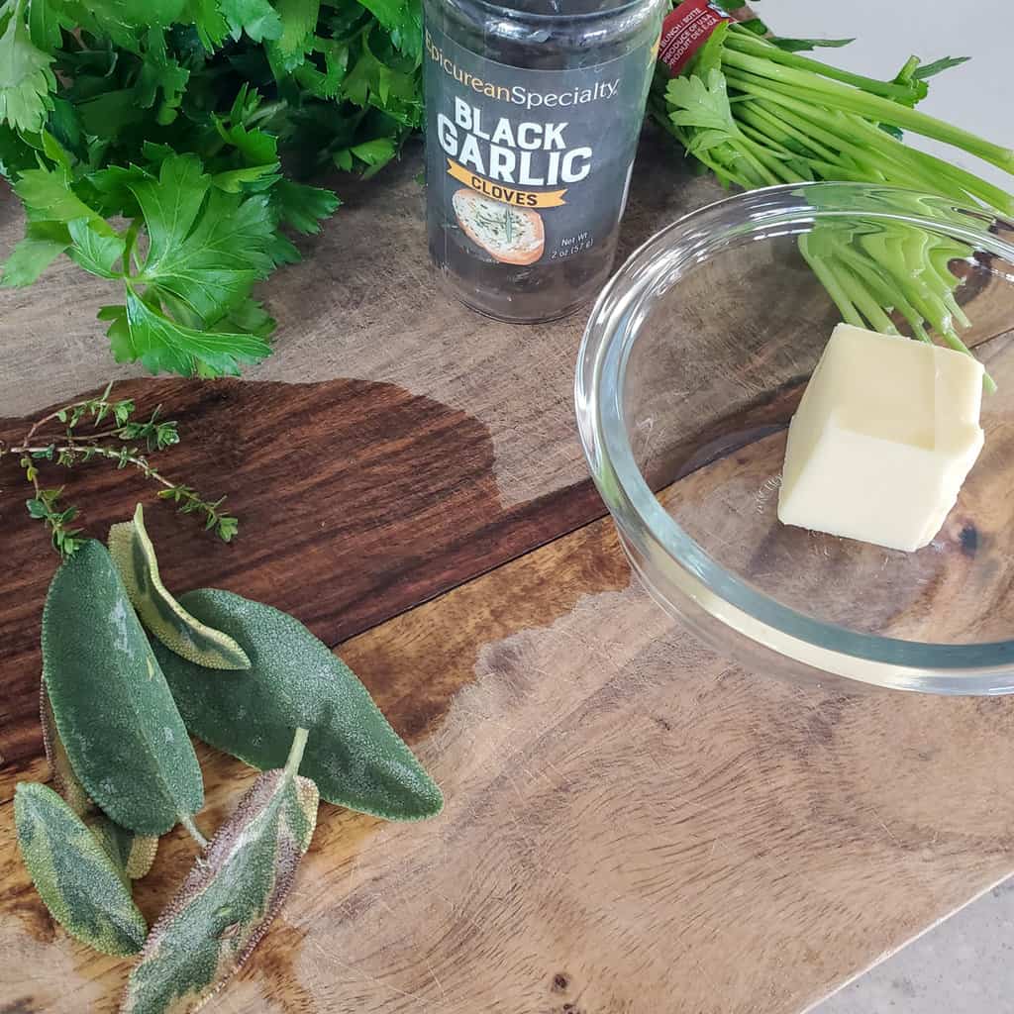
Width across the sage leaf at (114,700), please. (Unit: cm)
2.5 cm
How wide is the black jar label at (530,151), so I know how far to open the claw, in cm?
4.8 cm
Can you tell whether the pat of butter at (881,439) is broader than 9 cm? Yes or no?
no
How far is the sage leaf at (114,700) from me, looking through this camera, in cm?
36.1 cm
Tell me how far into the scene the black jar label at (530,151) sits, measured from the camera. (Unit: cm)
38.7 cm
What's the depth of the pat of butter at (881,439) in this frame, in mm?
375 mm
